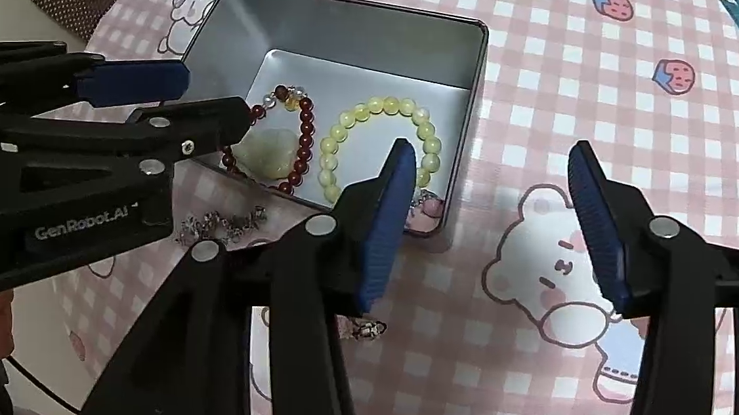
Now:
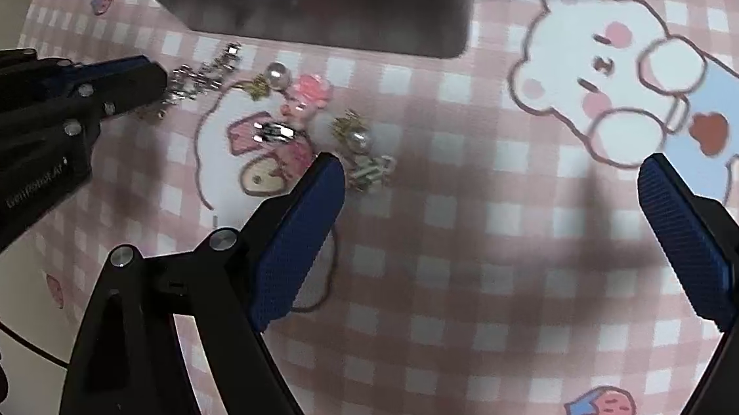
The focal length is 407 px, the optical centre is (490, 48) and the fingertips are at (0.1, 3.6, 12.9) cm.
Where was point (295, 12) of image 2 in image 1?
[311, 205]
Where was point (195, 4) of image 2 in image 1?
[226, 170]
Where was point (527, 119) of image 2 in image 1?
[494, 306]
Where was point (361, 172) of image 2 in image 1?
[359, 328]
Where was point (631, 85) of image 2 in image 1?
[585, 283]
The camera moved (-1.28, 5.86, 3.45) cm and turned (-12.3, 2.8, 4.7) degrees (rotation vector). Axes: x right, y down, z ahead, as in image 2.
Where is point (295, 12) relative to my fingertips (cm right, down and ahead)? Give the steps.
Same point in image 1: (311, 205)
Lens distortion: too large to triangulate
Estimated depth ≈ 13.2 cm
Right of the camera ≈ -6.9 cm
Down from the camera ≈ -1.3 cm
From the fingertips = (right, down, depth) − fingertips = (-6.9, -1.3, 13.2) − (0.1, 3.6, 12.9) = (-7.0, -4.9, 0.3) cm
Would the fingertips close on that exact spot? no
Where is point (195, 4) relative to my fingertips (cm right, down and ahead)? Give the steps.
Same point in image 1: (226, 170)
Lens distortion: too large to triangulate
Estimated depth ≈ 13.1 cm
Right of the camera ≈ -11.8 cm
Down from the camera ≈ -1.7 cm
From the fingertips = (right, down, depth) − fingertips = (-11.8, -1.7, 13.1) − (0.1, 3.6, 12.9) = (-11.9, -5.3, 0.2) cm
Would the fingertips close on that exact spot? no
